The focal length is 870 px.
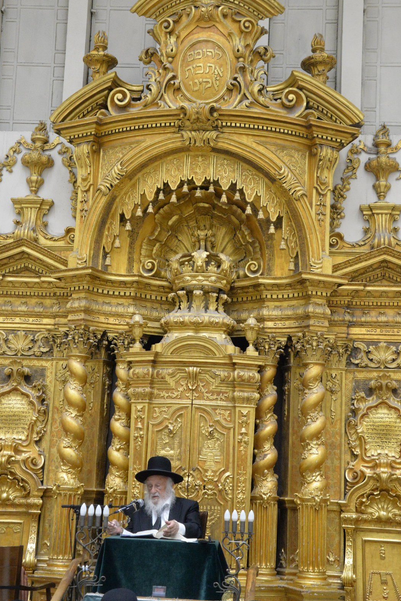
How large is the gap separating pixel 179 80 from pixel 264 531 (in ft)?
18.7

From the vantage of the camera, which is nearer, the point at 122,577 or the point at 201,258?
the point at 122,577

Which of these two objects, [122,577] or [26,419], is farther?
[26,419]

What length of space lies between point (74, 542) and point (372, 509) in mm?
3597

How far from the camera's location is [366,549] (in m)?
10.5

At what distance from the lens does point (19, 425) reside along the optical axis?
11234 mm

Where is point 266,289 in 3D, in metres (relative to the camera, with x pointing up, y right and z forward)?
(0.14, 0.84, 11.10)

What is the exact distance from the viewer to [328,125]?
10.9 meters

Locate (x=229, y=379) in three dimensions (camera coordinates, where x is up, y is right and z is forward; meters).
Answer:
(-0.95, 0.35, 10.54)

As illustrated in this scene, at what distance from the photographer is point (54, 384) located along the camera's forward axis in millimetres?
11327

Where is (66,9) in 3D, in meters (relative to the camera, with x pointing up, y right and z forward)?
(4.29, -1.98, 12.88)

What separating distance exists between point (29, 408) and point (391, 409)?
4.62m

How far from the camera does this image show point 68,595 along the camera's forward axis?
346 inches

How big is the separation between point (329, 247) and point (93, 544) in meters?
4.68

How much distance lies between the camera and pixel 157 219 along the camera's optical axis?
456 inches

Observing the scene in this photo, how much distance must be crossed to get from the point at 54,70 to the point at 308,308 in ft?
17.3

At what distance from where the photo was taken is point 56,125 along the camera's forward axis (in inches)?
444

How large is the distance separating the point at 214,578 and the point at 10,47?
8.77m

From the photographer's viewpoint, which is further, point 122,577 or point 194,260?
point 194,260

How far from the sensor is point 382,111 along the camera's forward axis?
39.9 ft

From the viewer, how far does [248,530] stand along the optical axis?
26.8ft
